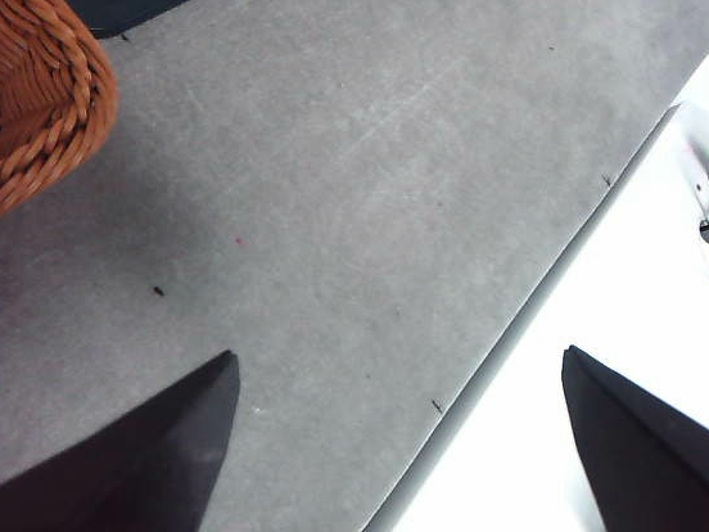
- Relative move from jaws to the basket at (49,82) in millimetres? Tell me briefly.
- About 131 mm left, 44 mm up and 115 mm forward.
